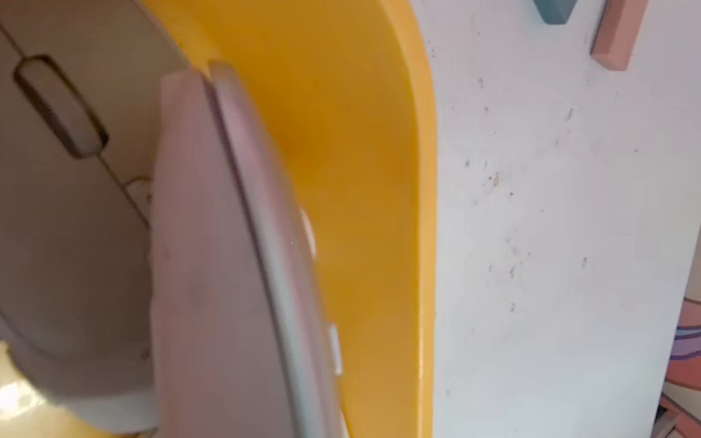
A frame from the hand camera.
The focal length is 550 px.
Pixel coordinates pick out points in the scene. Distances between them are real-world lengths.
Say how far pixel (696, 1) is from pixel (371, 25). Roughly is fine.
37 centimetres
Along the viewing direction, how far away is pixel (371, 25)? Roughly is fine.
10 centimetres
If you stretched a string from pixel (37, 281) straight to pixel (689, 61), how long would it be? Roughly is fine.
43 centimetres
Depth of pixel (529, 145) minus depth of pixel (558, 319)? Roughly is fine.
-8 centimetres
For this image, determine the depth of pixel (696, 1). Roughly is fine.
39 centimetres
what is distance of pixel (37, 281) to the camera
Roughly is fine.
9 centimetres
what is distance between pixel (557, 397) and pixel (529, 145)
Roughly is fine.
19 centimetres
